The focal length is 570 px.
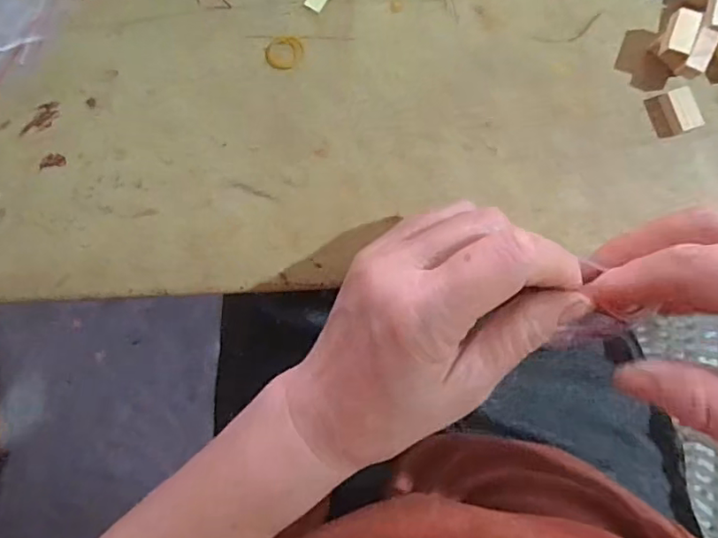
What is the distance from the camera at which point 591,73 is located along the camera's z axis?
287 millimetres

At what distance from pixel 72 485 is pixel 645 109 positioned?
1156 mm

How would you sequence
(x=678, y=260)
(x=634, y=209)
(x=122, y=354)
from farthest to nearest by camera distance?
(x=122, y=354)
(x=634, y=209)
(x=678, y=260)

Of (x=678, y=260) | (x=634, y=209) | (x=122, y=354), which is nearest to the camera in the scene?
(x=678, y=260)

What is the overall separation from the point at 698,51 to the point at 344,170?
175 mm

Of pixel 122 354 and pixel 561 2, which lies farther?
pixel 122 354

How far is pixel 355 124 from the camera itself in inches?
11.38

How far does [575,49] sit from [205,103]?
0.19 metres

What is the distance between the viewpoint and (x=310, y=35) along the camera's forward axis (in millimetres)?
293

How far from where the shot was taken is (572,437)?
44.5 cm

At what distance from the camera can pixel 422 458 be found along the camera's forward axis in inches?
15.16

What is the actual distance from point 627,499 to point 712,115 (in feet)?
0.78

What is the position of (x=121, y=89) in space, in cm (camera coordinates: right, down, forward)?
(-12.9, -9.8, 29.9)

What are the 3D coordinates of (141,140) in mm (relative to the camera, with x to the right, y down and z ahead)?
(-117, -70, 297)

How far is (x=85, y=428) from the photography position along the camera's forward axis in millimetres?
1074

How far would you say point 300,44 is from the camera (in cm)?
29.3

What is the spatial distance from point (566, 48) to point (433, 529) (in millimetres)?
255

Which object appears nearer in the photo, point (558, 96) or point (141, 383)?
point (558, 96)

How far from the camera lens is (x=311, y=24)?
0.963 feet

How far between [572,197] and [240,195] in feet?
0.55

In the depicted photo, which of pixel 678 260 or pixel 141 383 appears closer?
pixel 678 260

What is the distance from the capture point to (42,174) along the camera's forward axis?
0.30 m

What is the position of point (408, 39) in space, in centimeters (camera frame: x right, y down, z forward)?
(2.6, -12.0, 29.0)
